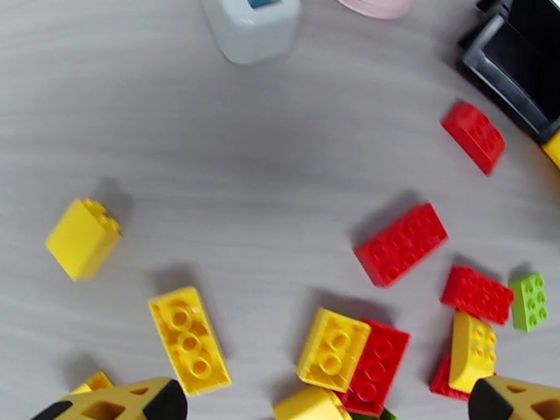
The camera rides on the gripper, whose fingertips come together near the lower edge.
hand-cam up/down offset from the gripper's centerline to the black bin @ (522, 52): up by 147 mm
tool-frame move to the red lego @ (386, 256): right by 45 mm, down by 27 mm, forward by 137 mm
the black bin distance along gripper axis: 319 mm
